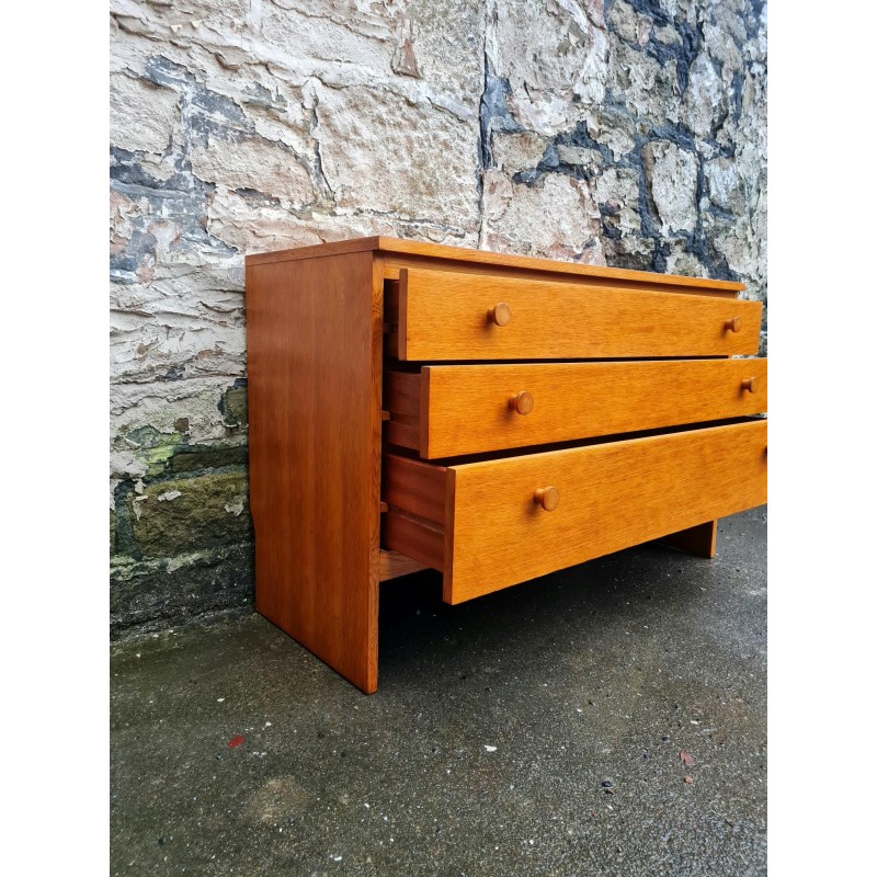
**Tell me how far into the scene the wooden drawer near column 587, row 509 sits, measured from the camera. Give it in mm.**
About 1852 millimetres

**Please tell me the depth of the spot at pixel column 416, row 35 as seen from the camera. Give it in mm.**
About 2303 millimetres

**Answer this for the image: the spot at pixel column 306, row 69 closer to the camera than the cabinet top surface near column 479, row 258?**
No

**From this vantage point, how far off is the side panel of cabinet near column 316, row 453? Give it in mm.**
About 1915 millimetres

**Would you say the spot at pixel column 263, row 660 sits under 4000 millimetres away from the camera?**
Yes

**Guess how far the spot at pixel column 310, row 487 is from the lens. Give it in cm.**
About 194.3 centimetres

